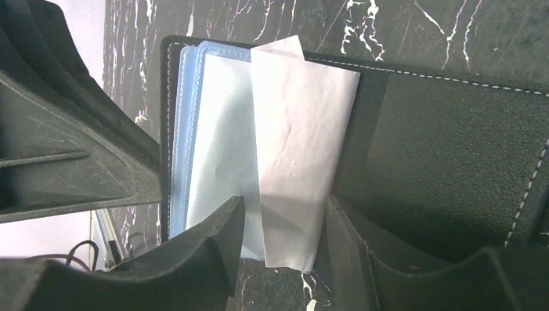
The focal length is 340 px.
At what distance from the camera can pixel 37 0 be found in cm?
16.9

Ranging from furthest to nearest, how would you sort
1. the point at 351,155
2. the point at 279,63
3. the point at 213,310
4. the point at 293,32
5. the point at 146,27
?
the point at 146,27, the point at 293,32, the point at 351,155, the point at 279,63, the point at 213,310

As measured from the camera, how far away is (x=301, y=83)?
12.8 centimetres

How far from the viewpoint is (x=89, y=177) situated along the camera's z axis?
5.83 inches

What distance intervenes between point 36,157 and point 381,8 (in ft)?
0.503

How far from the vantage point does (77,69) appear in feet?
0.563

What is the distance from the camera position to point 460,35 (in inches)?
4.18

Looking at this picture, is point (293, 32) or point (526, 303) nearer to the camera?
point (526, 303)

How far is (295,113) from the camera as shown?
131 millimetres

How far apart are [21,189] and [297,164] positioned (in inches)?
4.83

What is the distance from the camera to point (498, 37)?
0.097 m

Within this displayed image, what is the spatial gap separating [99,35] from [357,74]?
24.87 inches

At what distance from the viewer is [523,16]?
92mm

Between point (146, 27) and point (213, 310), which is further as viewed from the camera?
point (146, 27)

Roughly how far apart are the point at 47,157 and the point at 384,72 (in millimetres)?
143

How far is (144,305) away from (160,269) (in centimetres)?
2.1

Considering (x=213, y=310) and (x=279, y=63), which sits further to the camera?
(x=279, y=63)

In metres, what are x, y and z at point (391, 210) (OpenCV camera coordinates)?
(0.045, 0.021, 0.130)

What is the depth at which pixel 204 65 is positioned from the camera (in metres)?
0.129

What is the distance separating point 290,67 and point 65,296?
0.106 meters

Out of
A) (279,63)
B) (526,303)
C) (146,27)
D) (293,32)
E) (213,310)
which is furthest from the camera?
(146,27)

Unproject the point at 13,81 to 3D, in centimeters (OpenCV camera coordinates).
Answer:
(-10.2, -2.9, 13.6)

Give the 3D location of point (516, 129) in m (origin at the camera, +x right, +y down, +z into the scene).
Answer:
(0.070, -0.007, 0.094)
